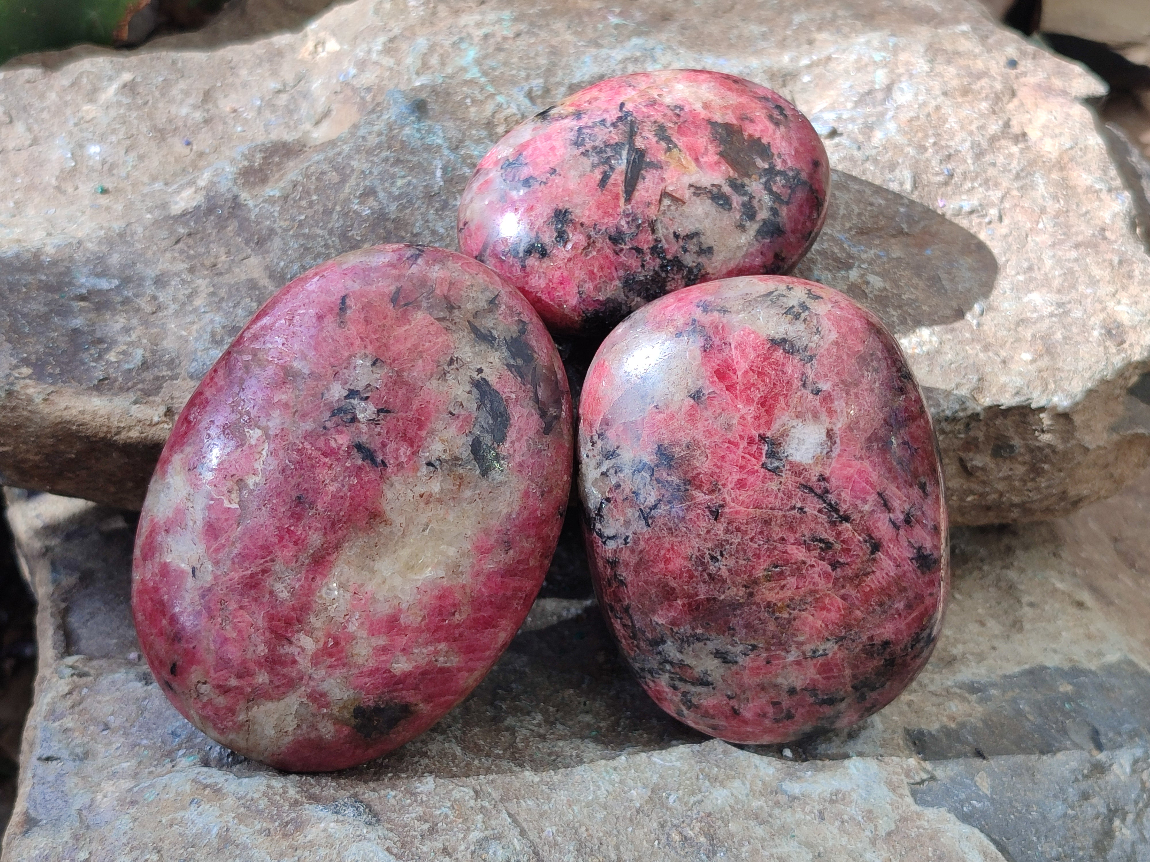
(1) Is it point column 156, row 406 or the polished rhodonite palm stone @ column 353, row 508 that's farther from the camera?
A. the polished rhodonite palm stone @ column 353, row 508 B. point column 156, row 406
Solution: B
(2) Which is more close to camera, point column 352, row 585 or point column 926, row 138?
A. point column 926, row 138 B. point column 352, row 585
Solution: B
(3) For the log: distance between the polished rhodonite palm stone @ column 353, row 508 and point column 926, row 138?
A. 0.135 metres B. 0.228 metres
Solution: A
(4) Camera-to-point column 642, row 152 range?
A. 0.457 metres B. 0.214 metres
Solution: B
